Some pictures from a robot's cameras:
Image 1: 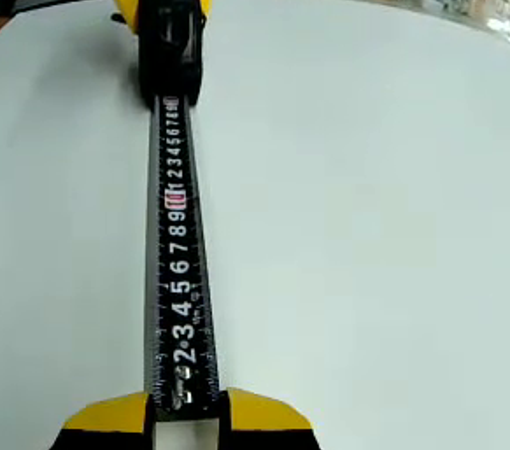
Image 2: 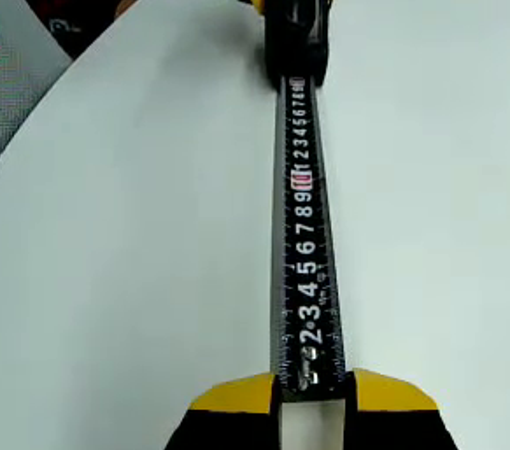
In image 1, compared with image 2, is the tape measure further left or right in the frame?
left
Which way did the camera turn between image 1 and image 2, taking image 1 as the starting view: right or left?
left
